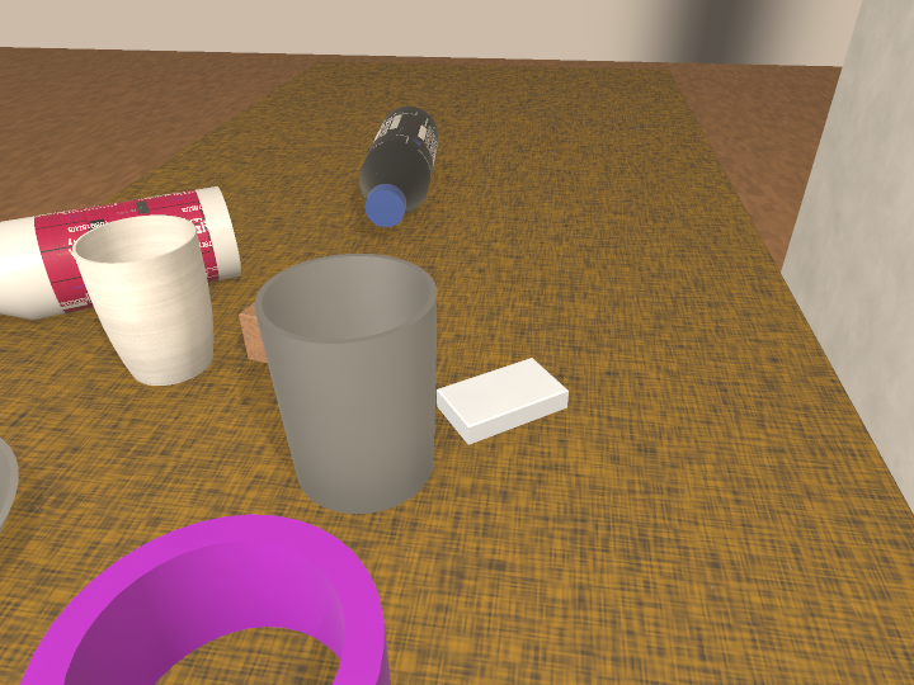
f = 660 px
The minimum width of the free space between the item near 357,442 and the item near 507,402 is 15 mm.
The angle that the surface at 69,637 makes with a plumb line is 90 degrees.
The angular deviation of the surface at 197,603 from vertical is 0 degrees.
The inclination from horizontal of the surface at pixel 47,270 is 72 degrees.
